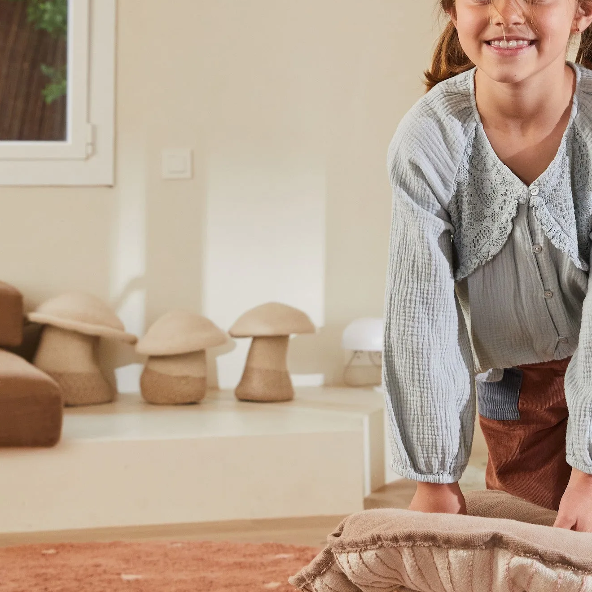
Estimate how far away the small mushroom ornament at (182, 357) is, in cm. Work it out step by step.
Endpoints: (181, 310), (181, 404)
True size ≈ 29.5 cm
Size in the image = 404 - 310 = 94 px
Focal length ≈ 1230 px
Distance from the camera = focal length · true size / size in the image = 1230 · 29.5 / 94 = 386.0 cm
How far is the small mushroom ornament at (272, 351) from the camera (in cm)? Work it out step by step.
Endpoints: (271, 302), (271, 402)
True size ≈ 31.9 cm
Size in the image = 402 - 302 = 100 px
Distance from the camera = focal length · true size / size in the image = 1230 · 31.9 / 100 = 392.4 cm
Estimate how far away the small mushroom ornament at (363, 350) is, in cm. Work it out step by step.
Endpoints: (364, 318), (361, 386)
True size ≈ 23.4 cm
Size in the image = √((364 - 361)² + (386 - 318)²) = 68 px
Distance from the camera = focal length · true size / size in the image = 1230 · 23.4 / 68 = 423.3 cm
